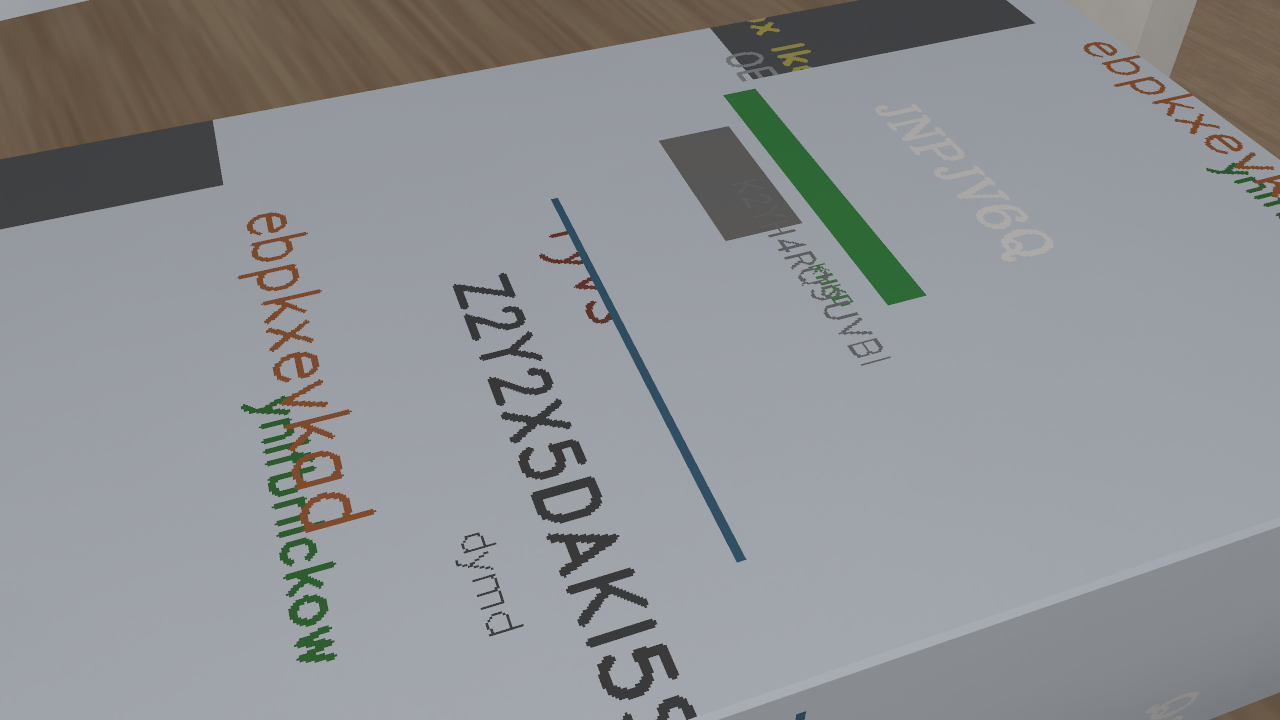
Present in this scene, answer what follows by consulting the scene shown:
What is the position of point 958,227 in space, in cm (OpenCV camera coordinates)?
(5.4, -2.2, 19.1)

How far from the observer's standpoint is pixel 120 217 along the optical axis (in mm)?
195

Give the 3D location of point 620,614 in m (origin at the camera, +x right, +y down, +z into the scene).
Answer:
(-0.002, 0.031, 0.137)

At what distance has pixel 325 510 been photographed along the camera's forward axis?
0.489 ft

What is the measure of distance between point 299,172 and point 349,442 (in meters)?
0.068

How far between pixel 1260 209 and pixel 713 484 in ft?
0.375

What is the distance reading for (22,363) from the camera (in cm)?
16.9

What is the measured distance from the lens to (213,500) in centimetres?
15.0

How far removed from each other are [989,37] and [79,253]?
181mm

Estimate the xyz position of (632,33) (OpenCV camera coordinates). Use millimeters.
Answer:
(-2, -106, 366)

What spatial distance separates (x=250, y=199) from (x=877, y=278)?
0.358 ft

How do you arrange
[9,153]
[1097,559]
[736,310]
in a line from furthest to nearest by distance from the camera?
[9,153], [736,310], [1097,559]

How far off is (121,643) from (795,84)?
157 millimetres

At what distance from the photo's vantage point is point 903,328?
173 mm

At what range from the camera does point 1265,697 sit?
7.69 inches

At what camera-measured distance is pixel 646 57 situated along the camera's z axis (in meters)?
0.233

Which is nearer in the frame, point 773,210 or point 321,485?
point 321,485

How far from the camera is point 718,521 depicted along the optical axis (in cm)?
14.7

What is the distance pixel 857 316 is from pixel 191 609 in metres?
0.103

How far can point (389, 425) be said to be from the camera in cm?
16.0

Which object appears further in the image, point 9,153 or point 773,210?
point 9,153

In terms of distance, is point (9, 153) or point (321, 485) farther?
point (9, 153)

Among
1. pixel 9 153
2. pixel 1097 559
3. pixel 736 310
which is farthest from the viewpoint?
pixel 9 153
